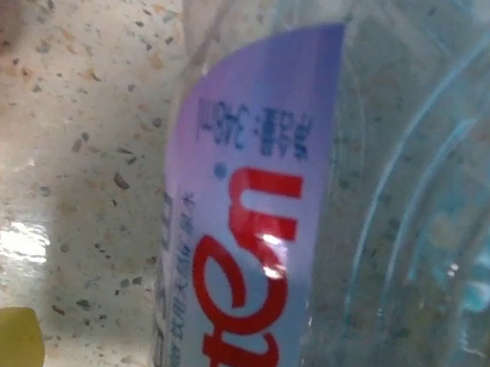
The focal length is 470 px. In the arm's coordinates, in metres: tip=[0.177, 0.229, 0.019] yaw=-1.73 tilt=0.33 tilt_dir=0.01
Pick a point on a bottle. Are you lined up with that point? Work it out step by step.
Bottle: at (411, 31)
Where the gripper would land: (264, 314)
Error right in the image ≈ 0.028 m
Error up in the image ≈ 0.058 m
Image right, in the arm's axes = (cos(yaw), sin(yaw)) = (cos(-1.73), sin(-1.73)) = (-0.159, -0.987)
Image up, in the arm's axes = (-sin(yaw), cos(yaw)) = (0.987, -0.159)
Move = error right * image right + error up * image up = 0.028 * (-0.159, -0.987) + 0.058 * (0.987, -0.159) = (0.053, -0.037) m
Goal = tip + move = (0.177, 0.229) + (0.053, -0.037) = (0.230, 0.192) m
Distance to move = sqrt(0.053^2 + (-0.037)^2) = 0.065 m
Lined up (within 0.02 m)? 0.065 >= 0.02, so no
